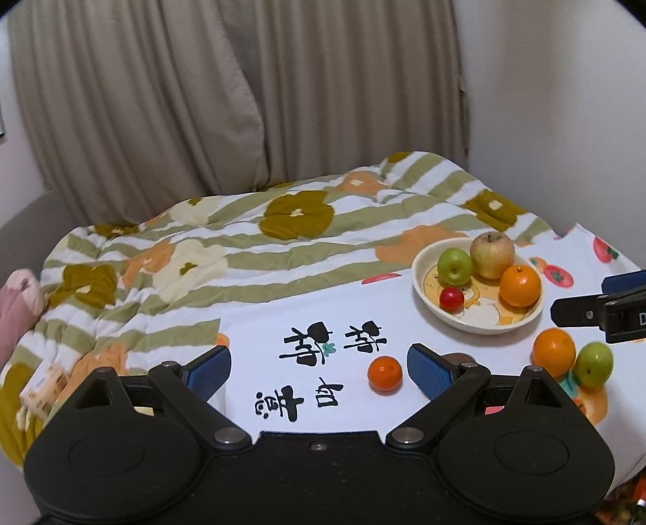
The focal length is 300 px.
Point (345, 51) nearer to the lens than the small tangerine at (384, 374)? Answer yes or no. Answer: No
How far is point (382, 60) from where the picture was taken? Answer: 42.5 inches
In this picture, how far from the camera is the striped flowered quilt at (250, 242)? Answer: 36.7 inches
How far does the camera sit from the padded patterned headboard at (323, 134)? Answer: No padded patterned headboard in this image
